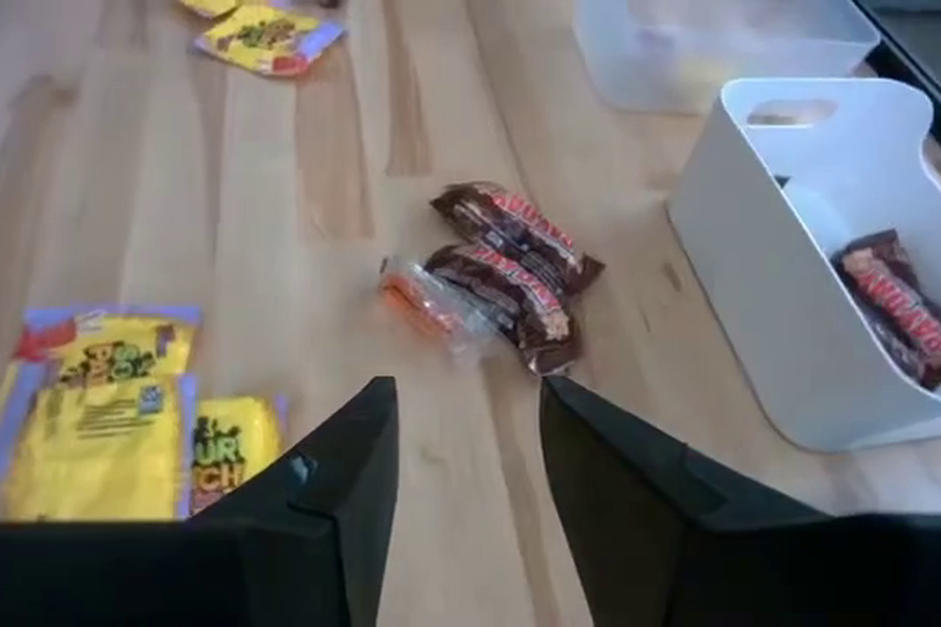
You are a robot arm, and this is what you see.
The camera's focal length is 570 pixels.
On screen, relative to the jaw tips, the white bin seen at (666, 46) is higher.
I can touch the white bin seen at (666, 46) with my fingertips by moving 14.8 centimeters to the right, 8.9 centimeters up and 32.3 centimeters forward.
